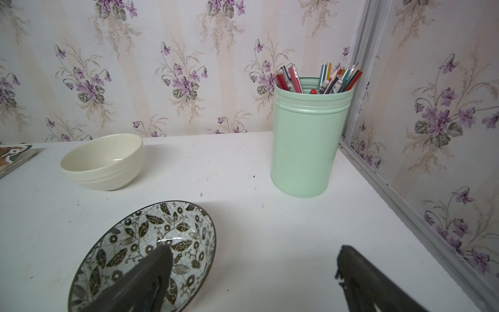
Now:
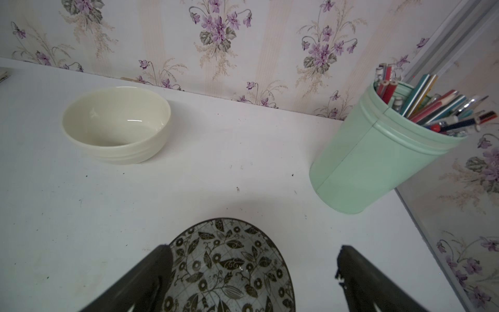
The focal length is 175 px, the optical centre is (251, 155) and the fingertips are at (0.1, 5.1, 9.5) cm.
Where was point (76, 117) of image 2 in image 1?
[71, 160]
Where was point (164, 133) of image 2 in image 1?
[134, 157]
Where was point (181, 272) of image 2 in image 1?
[133, 253]
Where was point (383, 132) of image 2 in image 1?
[289, 110]
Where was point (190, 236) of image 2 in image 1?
[138, 217]
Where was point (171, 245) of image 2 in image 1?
[119, 224]
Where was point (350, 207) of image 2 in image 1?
[307, 189]
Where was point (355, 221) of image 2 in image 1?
[315, 202]
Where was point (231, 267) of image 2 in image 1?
[181, 249]
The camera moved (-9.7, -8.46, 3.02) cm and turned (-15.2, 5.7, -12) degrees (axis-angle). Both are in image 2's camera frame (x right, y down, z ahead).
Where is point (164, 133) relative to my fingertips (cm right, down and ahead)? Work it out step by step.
Match in image 1: (134, 157)
Lens distortion: small
Without the rotation = (134, 157) rotated by (15.2, -5.7, 12) degrees = (107, 78)
Parallax in x = 107 - 164 = -57 px
Pixels from centre = 107 - 251 = -144 px
Depth = (focal length * move right - pixels from centre * move ahead) / parallax = (175 * (-9.7) - (-144) * 3.02) / (-57) = (-1697.5 - (-434.88)) / (-57) = -1262.62 / (-57) = 22.2 cm
Right of the camera ≈ -11.2 cm
Down from the camera ≈ -2.6 cm
From the fingertips = (right, down, depth) - fingertips = (-11.2, -2.6, 22.2) - (0.1, 5.1, 9.5) = (-11.3, -7.7, 12.7) cm
Between the fingers? no
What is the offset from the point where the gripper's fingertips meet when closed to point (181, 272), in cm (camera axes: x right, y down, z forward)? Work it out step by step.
Match in image 1: (133, 253)
Lens distortion: small
Without the rotation = (133, 253) rotated by (15.2, -5.7, 12) degrees = (105, 177)
Parallax in y = 177 - 272 = -95 px
Pixels from centre = 177 - 155 = 22 px
Depth = (focal length * move down - pixels from centre * move ahead) / parallax = (175 * (-8.46) - 22 * 3.02) / (-95) = (-1480.5 - 66.44) / (-95) = -1546.94 / (-95) = 16.3 cm
Right of the camera ≈ -6.5 cm
Down from the camera ≈ 10.2 cm
From the fingertips = (right, down, depth) - fingertips = (-6.5, 10.2, 16.3) - (0.1, 5.1, 9.5) = (-6.6, 5.1, 6.8) cm
Between the fingers? no
